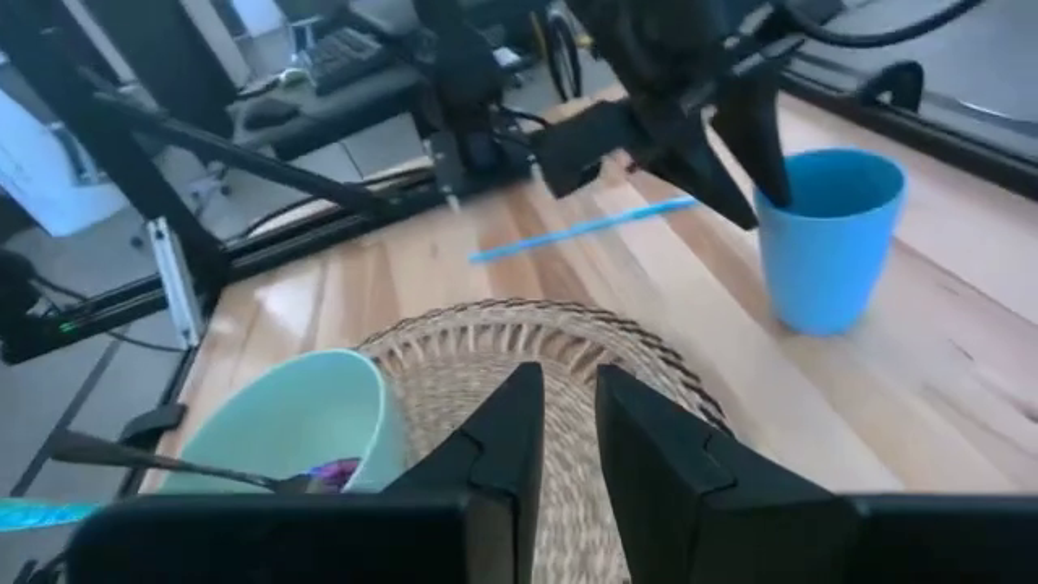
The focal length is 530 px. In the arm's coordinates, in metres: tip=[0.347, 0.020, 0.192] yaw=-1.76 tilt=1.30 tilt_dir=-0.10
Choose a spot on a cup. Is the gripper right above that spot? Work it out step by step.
Cup: pixel (827, 236)
Where the gripper would land: below the picture
Offset right in the picture ≈ 0.130 m
Offset up in the picture ≈ 0.176 m
Picture right, in the arm's axes = (cos(yaw), sin(yaw)) = (cos(-1.76), sin(-1.76)) = (-0.188, -0.982)
Picture up, in the arm's axes = (-sin(yaw), cos(yaw)) = (0.982, -0.188)
Move = offset right * picture right + offset up * picture up = 0.130 * (-0.188, -0.982) + 0.176 * (0.982, -0.188) = (0.148, -0.161) m
Goal = tip + move = (0.347, 0.020) + (0.148, -0.161) = (0.495, -0.141) m
Length of the move = sqrt(0.148^2 + (-0.161)^2) = 0.219 m
Lined up (within 0.02 m)? 0.219 >= 0.02, so no
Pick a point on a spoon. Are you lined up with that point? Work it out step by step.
Spoon: pixel (81, 448)
Where the gripper would land: below the picture
Offset right in the picture ≈ -0.327 m
Offset up in the picture ≈ 0.122 m
Picture right, in the arm's axes = (cos(yaw), sin(yaw)) = (cos(-1.76), sin(-1.76)) = (-0.188, -0.982)
Picture up, in the arm's axes = (-sin(yaw), cos(yaw)) = (0.982, -0.188)
Move = offset right * picture right + offset up * picture up = -0.327 * (-0.188, -0.982) + 0.122 * (0.982, -0.188) = (0.181, 0.298) m
Goal = tip + move = (0.347, 0.020) + (0.181, 0.298) = (0.528, 0.318) m
Length of the move = sqrt(0.181^2 + 0.298^2) = 0.349 m
Lined up (within 0.02 m)? 0.349 >= 0.02, so no
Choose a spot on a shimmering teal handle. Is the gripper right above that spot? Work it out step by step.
Shimmering teal handle: pixel (26, 513)
Where the gripper would land: below the picture
Offset right in the picture ≈ -0.319 m
Offset up in the picture ≈ 0.076 m
Picture right, in the arm's axes = (cos(yaw), sin(yaw)) = (cos(-1.76), sin(-1.76)) = (-0.188, -0.982)
Picture up, in the arm's axes = (-sin(yaw), cos(yaw)) = (0.982, -0.188)
Move = offset right * picture right + offset up * picture up = -0.319 * (-0.188, -0.982) + 0.076 * (0.982, -0.188) = (0.135, 0.299) m
Goal = tip + move = (0.347, 0.020) + (0.135, 0.299) = (0.482, 0.319) m
Length of the move = sqrt(0.135^2 + 0.299^2) = 0.328 m
Lined up (within 0.02 m)? 0.328 >= 0.02, so no
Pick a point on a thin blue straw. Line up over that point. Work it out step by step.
Thin blue straw: pixel (654, 210)
Where the gripper would land: below the picture
Offset right in the picture ≈ 0.064 m
Offset up in the picture ≈ 0.399 m
Picture right, in the arm's axes = (cos(yaw), sin(yaw)) = (cos(-1.76), sin(-1.76)) = (-0.188, -0.982)
Picture up, in the arm's axes = (-sin(yaw), cos(yaw)) = (0.982, -0.188)
Move = offset right * picture right + offset up * picture up = 0.064 * (-0.188, -0.982) + 0.399 * (0.982, -0.188) = (0.380, -0.138) m
Goal = tip + move = (0.347, 0.020) + (0.380, -0.138) = (0.727, -0.118) m
Length of the move = sqrt(0.380^2 + (-0.138)^2) = 0.404 m
Lined up already (within 0.02 m)? 0.404 >= 0.02, so no
